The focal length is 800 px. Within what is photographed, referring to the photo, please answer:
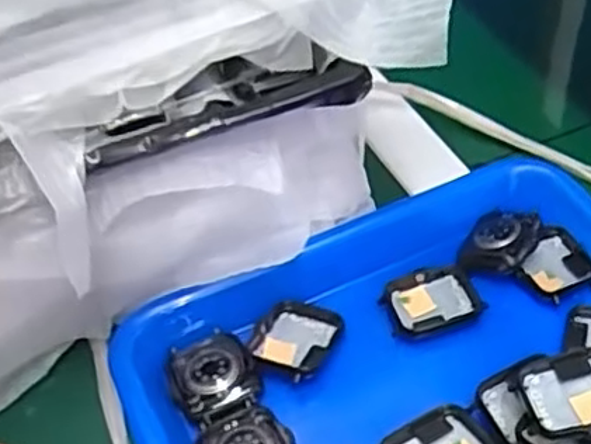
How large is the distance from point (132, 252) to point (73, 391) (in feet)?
0.250

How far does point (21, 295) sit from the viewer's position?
357 mm

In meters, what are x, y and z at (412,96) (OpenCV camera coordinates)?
(0.075, -0.079, 0.517)

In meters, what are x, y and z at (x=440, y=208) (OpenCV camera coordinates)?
(0.078, -0.007, 0.426)

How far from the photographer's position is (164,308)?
0.398 meters

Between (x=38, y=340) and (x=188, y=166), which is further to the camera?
(x=38, y=340)

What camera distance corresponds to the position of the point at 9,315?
36.3 centimetres

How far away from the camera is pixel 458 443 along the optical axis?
1.106ft

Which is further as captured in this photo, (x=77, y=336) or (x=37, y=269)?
(x=77, y=336)

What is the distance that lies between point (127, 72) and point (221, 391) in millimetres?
143

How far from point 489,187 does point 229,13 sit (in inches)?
6.77

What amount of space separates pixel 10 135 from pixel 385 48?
0.479ft

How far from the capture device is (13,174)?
13.32 inches

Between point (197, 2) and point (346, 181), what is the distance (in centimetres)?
13.5

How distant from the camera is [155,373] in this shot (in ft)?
1.263

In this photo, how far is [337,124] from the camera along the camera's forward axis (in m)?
0.403

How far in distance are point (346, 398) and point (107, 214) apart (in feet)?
0.442

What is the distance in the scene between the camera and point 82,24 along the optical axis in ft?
1.055

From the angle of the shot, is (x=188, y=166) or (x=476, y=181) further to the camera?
(x=476, y=181)

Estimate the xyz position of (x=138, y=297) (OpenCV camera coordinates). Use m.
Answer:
(-0.074, 0.037, 0.404)

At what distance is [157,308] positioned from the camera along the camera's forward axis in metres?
0.398
